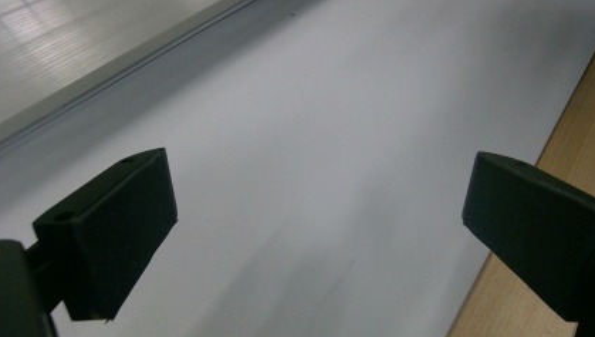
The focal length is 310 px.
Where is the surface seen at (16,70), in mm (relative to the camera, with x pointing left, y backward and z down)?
(179, -196, -62)

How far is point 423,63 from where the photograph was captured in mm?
216

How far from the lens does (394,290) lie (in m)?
0.129

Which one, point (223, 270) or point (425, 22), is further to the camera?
point (425, 22)

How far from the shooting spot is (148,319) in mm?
125

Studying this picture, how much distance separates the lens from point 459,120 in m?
0.185

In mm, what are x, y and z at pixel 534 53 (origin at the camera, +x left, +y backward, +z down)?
(-172, -221, -83)

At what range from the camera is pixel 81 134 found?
7.21 inches

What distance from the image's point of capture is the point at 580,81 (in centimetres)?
20.4

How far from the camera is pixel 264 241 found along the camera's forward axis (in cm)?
14.3

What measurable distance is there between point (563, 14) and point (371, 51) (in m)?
0.168

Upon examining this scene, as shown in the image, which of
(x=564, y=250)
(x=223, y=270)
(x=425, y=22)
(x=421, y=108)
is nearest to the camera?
(x=564, y=250)

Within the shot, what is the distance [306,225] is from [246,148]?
0.058 metres

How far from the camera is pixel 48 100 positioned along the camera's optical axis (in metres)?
0.182

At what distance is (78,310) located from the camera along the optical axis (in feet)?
0.213

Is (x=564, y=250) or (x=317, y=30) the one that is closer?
(x=564, y=250)

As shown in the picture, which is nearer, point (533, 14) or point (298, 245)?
point (298, 245)

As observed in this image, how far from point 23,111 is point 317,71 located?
177 millimetres

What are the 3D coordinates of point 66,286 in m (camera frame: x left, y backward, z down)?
(0.047, -0.063, 0.024)

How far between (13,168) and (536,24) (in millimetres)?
370

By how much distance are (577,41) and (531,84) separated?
71mm

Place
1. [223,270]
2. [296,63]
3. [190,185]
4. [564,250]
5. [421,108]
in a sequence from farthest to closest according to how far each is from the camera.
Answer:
1. [296,63]
2. [421,108]
3. [190,185]
4. [223,270]
5. [564,250]

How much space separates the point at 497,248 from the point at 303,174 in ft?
0.330
